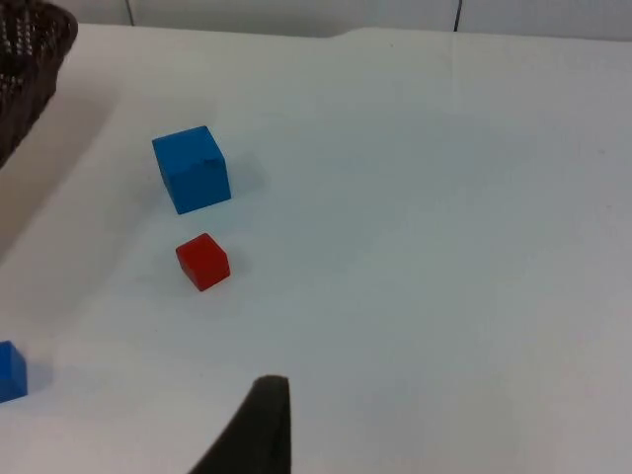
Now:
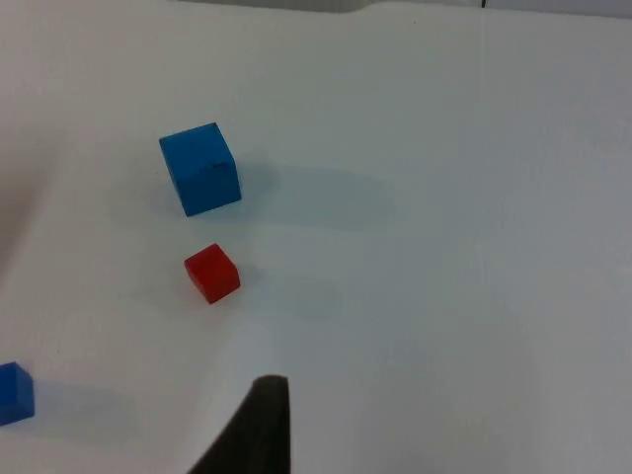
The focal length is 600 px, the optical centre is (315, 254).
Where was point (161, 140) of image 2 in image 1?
[154, 141]
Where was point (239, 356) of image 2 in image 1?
[229, 337]
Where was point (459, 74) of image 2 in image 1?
[435, 89]
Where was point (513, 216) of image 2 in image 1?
[488, 209]
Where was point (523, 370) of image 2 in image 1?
[503, 344]
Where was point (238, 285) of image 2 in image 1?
[228, 274]
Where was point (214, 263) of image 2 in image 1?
[205, 250]
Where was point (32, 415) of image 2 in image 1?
[25, 394]
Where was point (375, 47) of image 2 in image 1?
[356, 67]
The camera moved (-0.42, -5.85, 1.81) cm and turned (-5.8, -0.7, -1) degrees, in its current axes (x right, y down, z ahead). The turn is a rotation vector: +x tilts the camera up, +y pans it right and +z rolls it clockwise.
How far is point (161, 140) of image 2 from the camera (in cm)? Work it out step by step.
Same point in image 1: (154, 141)
Lens distortion: small
Without the rotation = (154, 141) rotated by (5.8, 0.7, 1) degrees = (161, 74)
Parallax in y = 74 - 140 = -66 px
Pixels from centre = 74 - 254 = -180 px
Depth = (focal length * move down - pixels from centre * move ahead) / parallax = (600 * (-5.85) - (-180) * 1.81) / (-66) = (-3510 - (-325.8)) / (-66) = -3184.2 / (-66) = 48.2 cm
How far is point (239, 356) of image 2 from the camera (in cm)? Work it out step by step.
Same point in image 1: (229, 337)
Lens distortion: small
Without the rotation = (229, 337) rotated by (5.8, 0.7, 1) degrees = (236, 274)
Parallax in y = 274 - 356 = -82 px
Pixels from centre = 274 - 254 = 20 px
Depth = (focal length * move down - pixels from centre * move ahead) / parallax = (600 * (-5.85) - 20 * 1.81) / (-82) = (-3510 - 36.2) / (-82) = -3546.2 / (-82) = 43.2 cm
